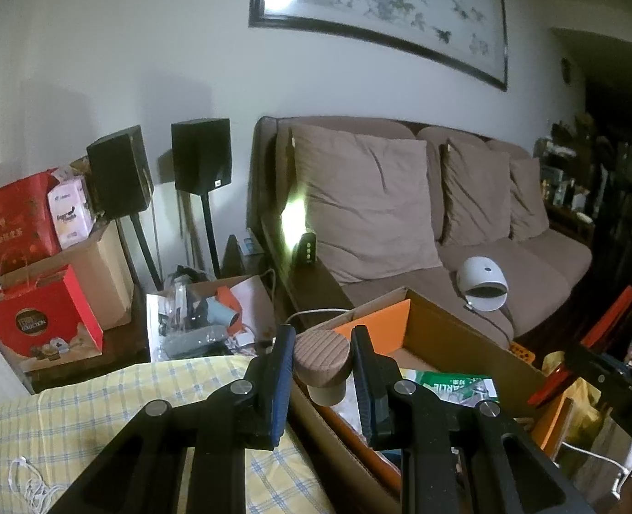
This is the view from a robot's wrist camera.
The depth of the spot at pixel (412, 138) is 40.7 inches.
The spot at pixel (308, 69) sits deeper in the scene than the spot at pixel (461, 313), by 7.3 inches.
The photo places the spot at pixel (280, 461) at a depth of 9.8 inches.
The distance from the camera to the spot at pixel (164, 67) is 28.1 inches.
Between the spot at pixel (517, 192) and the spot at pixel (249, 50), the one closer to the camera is the spot at pixel (249, 50).
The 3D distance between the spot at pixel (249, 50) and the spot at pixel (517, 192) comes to 58.1 inches.
